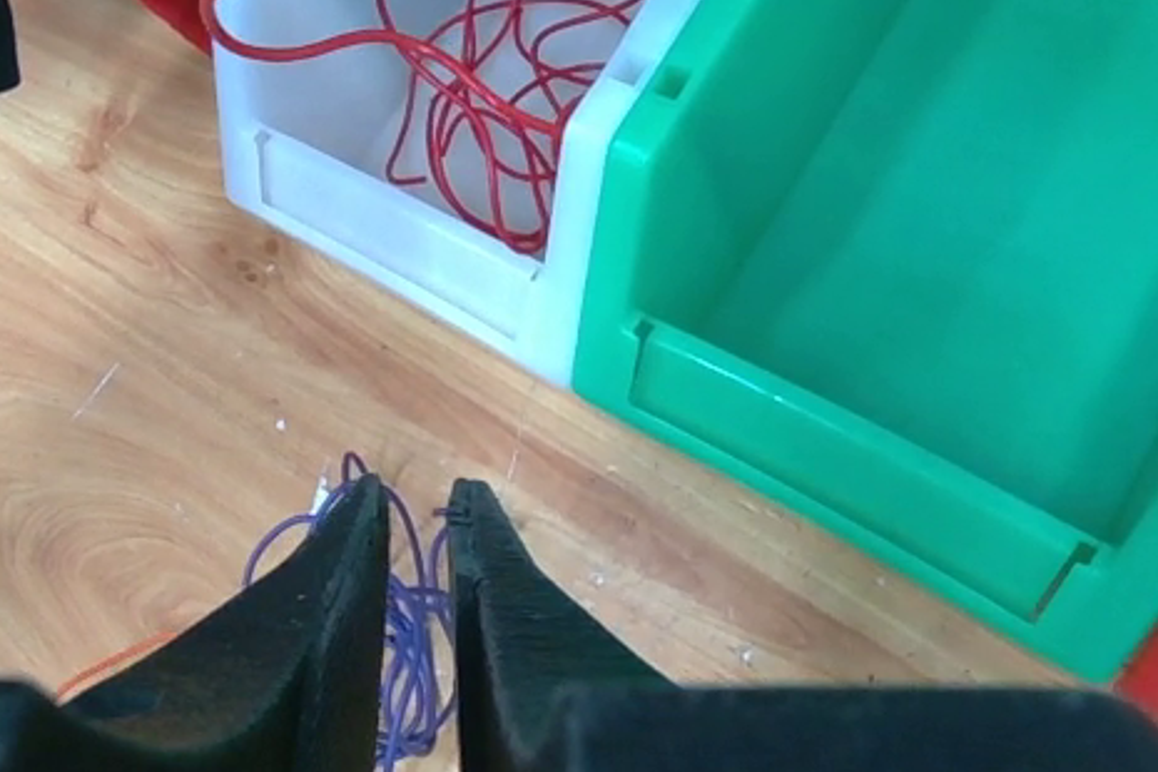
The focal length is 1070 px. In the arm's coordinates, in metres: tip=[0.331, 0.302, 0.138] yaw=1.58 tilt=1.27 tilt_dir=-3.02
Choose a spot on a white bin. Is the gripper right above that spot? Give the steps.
White bin: at (394, 212)
Where the gripper would land: (623, 629)
Gap right in the image: about -0.041 m
Gap up in the image: about 0.097 m
Image right, in the arm's axes = (cos(yaw), sin(yaw)) = (cos(1.58), sin(1.58)) = (-0.009, 1.000)
Image up, in the arm's axes = (-sin(yaw), cos(yaw)) = (-1.000, -0.009)
Move = gap right * image right + gap up * image up = -0.041 * (-0.009, 1.000) + 0.097 * (-1.000, -0.009) = (-0.097, -0.042) m
Target = tip + move = (0.331, 0.302) + (-0.097, -0.042) = (0.234, 0.260) m
Length of the move = sqrt((-0.097)^2 + (-0.042)^2) = 0.106 m
Lined up (within 0.02 m)? 0.106 >= 0.02, so no
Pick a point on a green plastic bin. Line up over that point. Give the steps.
Green plastic bin: at (1039, 197)
Where the gripper would land: (623, 629)
Gap right in the image: about 0.107 m
Gap up in the image: about 0.093 m
Image right, in the arm's axes = (cos(yaw), sin(yaw)) = (cos(1.58), sin(1.58)) = (-0.009, 1.000)
Image up, in the arm's axes = (-sin(yaw), cos(yaw)) = (-1.000, -0.009)
Move = gap right * image right + gap up * image up = 0.107 * (-0.009, 1.000) + 0.093 * (-1.000, -0.009) = (-0.094, 0.106) m
Target = tip + move = (0.331, 0.302) + (-0.094, 0.106) = (0.237, 0.408) m
Length of the move = sqrt((-0.094)^2 + 0.106^2) = 0.142 m
Lined up before the move (within 0.02 m)? 0.142 >= 0.02, so no
